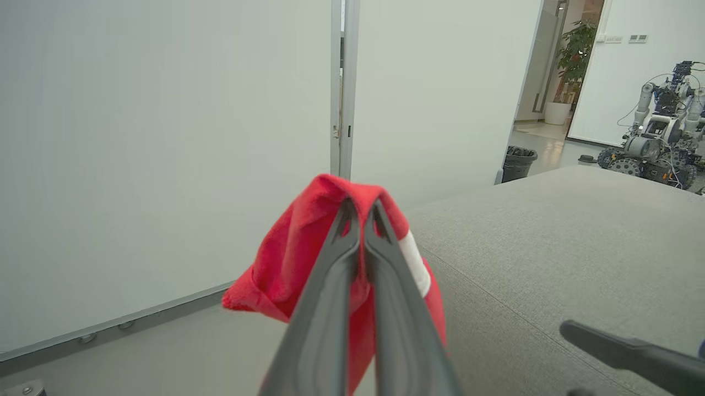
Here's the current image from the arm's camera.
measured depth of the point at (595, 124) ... 333.1 cm
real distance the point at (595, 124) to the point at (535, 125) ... 97.3 cm
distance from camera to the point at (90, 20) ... 44.1 cm
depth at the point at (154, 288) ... 65.6 cm
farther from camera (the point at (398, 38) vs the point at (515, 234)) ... The point at (398, 38)
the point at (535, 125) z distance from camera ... 426.9 cm
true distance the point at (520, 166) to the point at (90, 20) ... 168.0 cm
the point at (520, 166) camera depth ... 142.8 cm
